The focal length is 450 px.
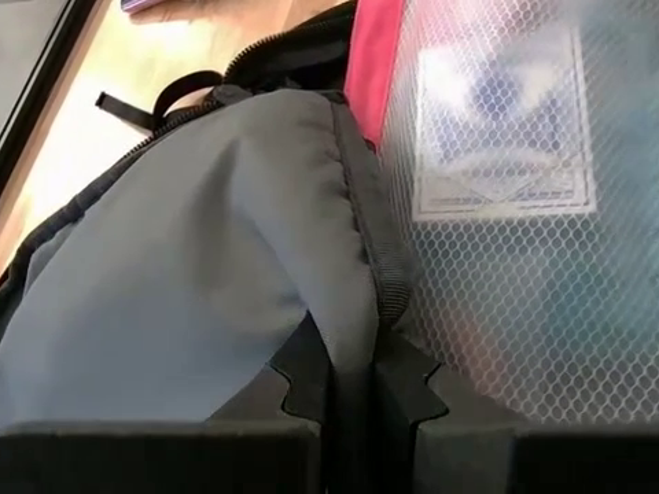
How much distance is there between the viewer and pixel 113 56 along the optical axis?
0.478 m

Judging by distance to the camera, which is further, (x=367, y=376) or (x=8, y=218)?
(x=8, y=218)

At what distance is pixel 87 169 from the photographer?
0.428m

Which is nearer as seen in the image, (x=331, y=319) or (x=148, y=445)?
(x=148, y=445)

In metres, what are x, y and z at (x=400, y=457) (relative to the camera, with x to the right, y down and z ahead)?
(0.010, 0.031, 0.065)

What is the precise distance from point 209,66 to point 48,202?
21.1cm

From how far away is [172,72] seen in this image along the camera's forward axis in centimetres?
43.9

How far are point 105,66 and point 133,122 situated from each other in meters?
0.110

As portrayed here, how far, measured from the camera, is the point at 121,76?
463mm

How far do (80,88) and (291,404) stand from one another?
537 mm

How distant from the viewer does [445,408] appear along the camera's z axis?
6.1 cm

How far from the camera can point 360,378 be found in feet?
0.267

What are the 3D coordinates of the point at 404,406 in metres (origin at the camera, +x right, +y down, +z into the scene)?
(0.010, 0.023, 0.063)

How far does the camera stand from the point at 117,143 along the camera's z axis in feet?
1.402

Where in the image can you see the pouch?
[519,179]

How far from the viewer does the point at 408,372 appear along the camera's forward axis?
0.238 feet

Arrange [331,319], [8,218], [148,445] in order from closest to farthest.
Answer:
1. [148,445]
2. [331,319]
3. [8,218]

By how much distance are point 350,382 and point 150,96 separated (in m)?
0.440
